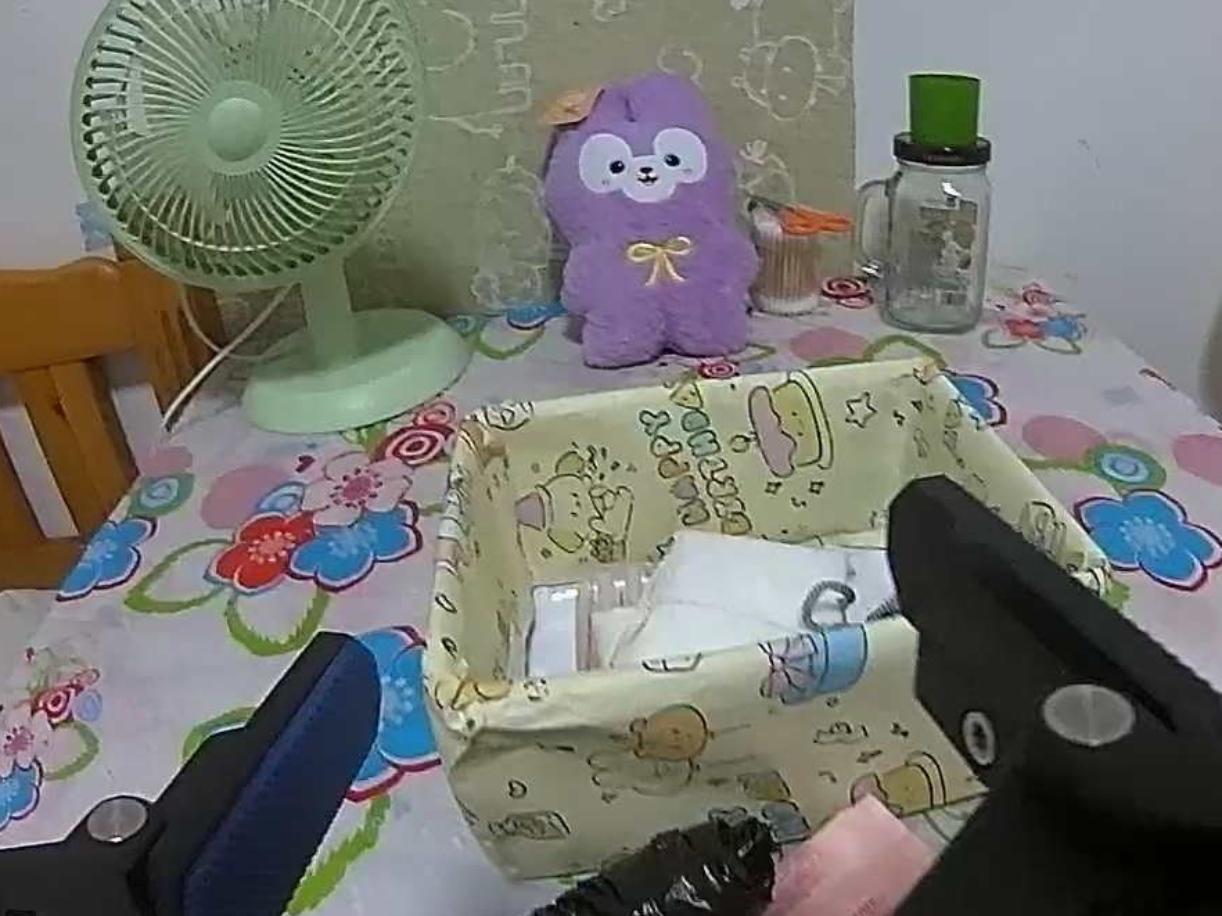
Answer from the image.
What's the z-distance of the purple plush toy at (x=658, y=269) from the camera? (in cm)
The purple plush toy at (x=658, y=269) sits about 56.8 centimetres away.
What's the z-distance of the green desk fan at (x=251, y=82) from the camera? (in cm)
The green desk fan at (x=251, y=82) sits about 38.3 centimetres away.
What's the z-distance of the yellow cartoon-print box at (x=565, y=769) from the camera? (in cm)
The yellow cartoon-print box at (x=565, y=769) sits about 21.3 centimetres away.
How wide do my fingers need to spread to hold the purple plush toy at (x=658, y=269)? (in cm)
Roughly 12.0 centimetres.
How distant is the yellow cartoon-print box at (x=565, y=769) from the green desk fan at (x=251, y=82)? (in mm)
Looks like 379 millimetres.
